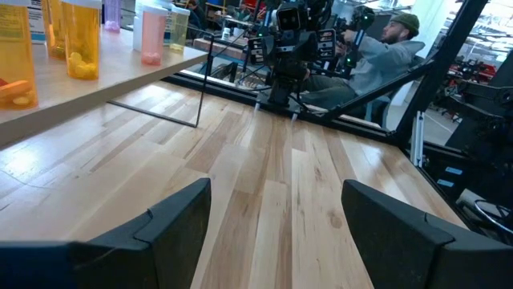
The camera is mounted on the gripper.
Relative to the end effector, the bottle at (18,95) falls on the left.
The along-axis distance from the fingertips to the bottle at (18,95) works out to five centimetres.
